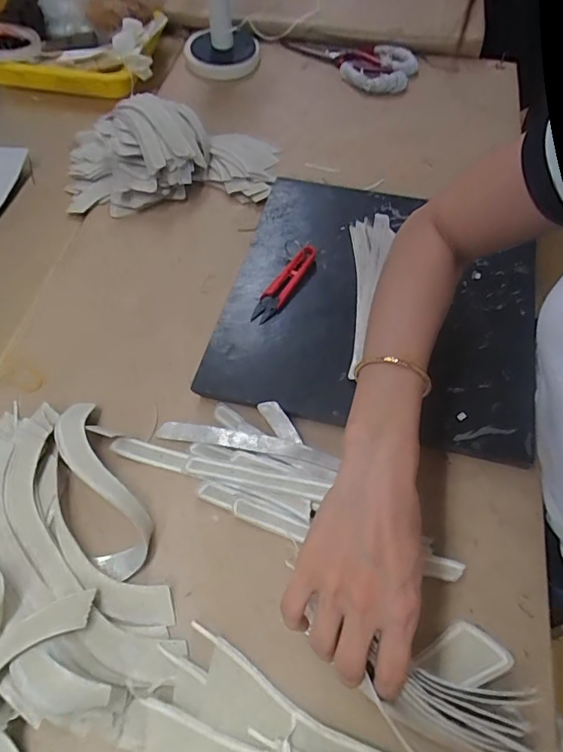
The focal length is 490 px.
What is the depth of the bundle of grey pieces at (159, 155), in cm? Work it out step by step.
Edges: (69, 173), (278, 153)
Real size across the view ≈ 27.2 cm
Size in the image = √((278 - 69)² + (173 - 153)²) = 210 px
Distance from the camera = focal length × real size / size in the image = 490 × 27.2 / 210 = 63.5 cm
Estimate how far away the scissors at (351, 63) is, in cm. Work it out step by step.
Edges: (287, 48), (412, 52)
Real size across the view ≈ 19.3 cm
Size in the image = √((412 - 287)² + (52 - 48)²) = 125 px
Distance from the camera = focal length × real size / size in the image = 490 × 19.3 / 125 = 75.7 cm
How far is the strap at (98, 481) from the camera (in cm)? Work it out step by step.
Edges: (78, 403), (134, 574)
Real size across the view ≈ 15.5 cm
Size in the image = √((134 - 78)² + (574 - 403)²) = 180 px
Distance from the camera = focal length × real size / size in the image = 490 × 15.5 / 180 = 42.2 cm
